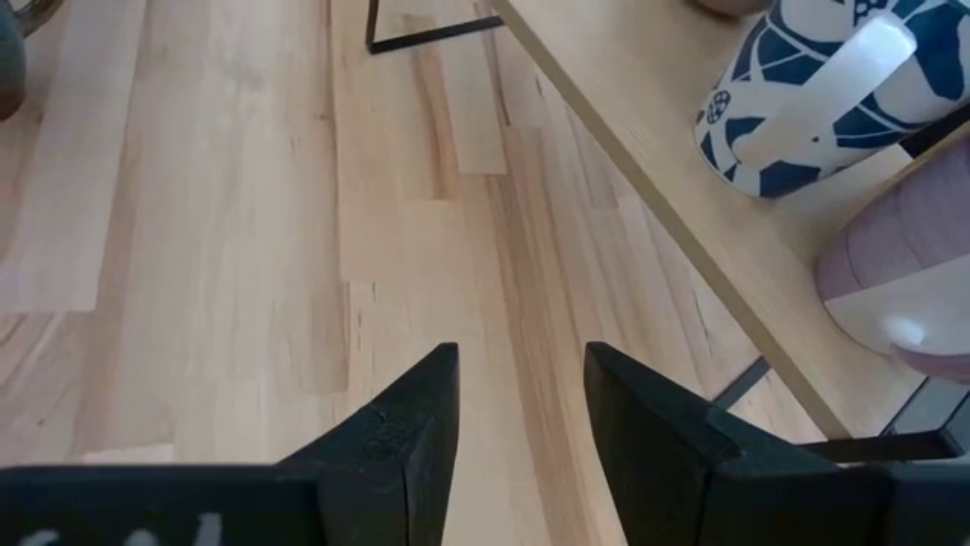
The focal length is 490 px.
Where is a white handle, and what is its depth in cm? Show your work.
Position in the image: (876, 50)
Edges: (810, 79), (843, 114)
Size in the image = √((843 - 810)² + (114 - 79)²) = 48 px
Physical size ≈ 1.7 cm
Depth = focal length · physical size / size in the image = 490 · 1.7 / 48 = 17.4 cm
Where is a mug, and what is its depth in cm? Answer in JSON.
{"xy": [846, 73], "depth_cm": 16.3}
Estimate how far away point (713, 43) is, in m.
0.305
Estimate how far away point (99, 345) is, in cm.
27.3
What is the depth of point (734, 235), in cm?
24.0
